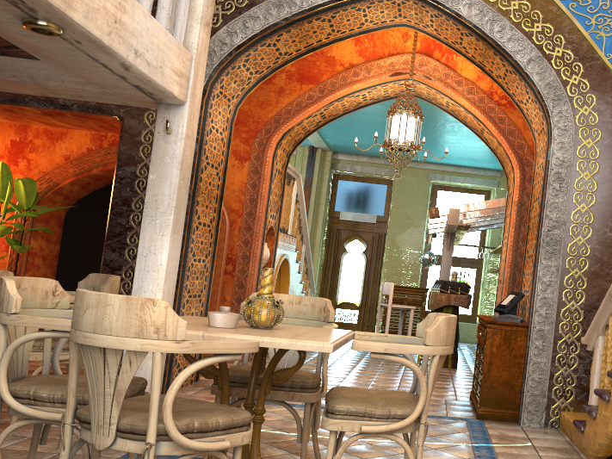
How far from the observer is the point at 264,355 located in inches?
179

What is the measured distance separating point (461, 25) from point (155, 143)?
3.68 m

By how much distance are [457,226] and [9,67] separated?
7.41 meters

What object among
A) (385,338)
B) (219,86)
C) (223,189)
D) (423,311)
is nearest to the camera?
(385,338)

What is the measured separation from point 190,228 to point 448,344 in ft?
14.9

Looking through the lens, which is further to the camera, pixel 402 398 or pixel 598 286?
pixel 598 286

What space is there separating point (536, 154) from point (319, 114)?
13.5 feet

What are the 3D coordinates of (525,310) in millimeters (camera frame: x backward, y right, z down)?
(-7711, 2377, 885)

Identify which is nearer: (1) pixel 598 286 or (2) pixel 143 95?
(2) pixel 143 95

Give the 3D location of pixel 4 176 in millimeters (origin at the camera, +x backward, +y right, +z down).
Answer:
(-11159, -3887, -686)

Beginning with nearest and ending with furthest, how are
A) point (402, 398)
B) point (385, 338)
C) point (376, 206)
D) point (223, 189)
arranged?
point (402, 398) < point (385, 338) < point (223, 189) < point (376, 206)

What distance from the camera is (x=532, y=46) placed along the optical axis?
7395 millimetres

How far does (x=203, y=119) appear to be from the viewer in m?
8.05

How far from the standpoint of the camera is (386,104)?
42.9 feet

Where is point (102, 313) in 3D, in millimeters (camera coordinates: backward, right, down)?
(-3236, -782, 339)

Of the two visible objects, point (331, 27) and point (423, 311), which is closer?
point (331, 27)

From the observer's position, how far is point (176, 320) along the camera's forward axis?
3182mm

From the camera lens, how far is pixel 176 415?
3.35 metres

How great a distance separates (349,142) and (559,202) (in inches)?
406

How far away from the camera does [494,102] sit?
419 inches

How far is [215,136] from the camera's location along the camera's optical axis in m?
8.51

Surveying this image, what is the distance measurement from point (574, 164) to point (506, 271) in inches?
132

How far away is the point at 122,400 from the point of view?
3.26 m
